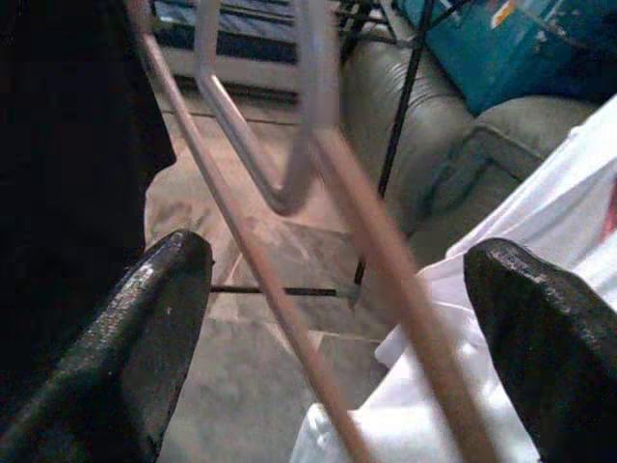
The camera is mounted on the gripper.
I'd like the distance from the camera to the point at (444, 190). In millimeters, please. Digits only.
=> 629
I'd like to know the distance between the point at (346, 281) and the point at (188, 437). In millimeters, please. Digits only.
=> 434
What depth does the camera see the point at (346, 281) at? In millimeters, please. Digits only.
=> 878
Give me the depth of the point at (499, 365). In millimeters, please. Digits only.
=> 85
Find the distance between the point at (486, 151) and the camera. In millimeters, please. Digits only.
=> 554
